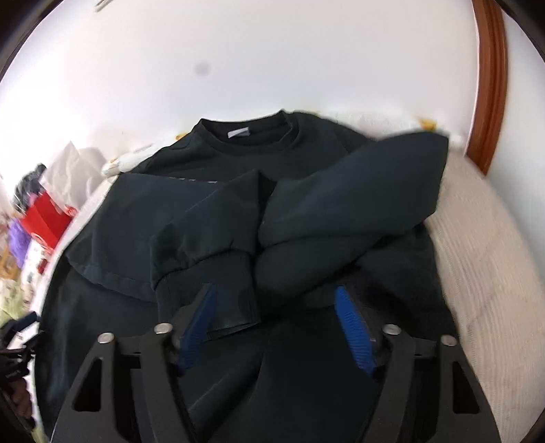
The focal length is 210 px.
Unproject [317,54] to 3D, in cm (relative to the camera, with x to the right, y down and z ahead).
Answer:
(7.7, -30.0, 28.7)

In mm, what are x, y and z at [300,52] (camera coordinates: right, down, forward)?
(47, -304, 288)

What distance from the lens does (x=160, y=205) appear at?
285mm

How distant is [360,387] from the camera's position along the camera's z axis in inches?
4.41

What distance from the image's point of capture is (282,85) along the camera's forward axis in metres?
0.339

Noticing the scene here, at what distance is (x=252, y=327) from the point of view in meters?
0.163

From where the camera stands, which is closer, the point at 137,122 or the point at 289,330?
the point at 289,330

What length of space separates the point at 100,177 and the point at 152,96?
1.083ft

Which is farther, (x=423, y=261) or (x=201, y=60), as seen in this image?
(x=201, y=60)

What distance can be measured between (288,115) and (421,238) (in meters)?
0.285

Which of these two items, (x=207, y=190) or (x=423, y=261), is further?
(x=207, y=190)

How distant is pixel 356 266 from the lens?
18.4cm

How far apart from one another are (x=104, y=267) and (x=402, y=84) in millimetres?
589

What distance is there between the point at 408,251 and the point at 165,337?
0.675 ft

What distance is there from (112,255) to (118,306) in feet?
0.272

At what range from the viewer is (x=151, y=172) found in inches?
14.60

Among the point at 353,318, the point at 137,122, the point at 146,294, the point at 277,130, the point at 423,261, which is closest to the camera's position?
the point at 353,318

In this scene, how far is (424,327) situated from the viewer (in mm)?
129

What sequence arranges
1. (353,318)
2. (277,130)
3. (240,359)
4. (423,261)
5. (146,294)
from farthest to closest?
(277,130) > (146,294) > (423,261) > (240,359) > (353,318)

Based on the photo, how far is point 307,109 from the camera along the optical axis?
367mm

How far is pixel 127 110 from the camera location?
38.0 cm

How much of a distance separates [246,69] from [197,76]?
0.101 m

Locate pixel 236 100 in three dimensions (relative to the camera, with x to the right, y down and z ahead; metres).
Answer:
(-0.071, -0.240, 0.368)
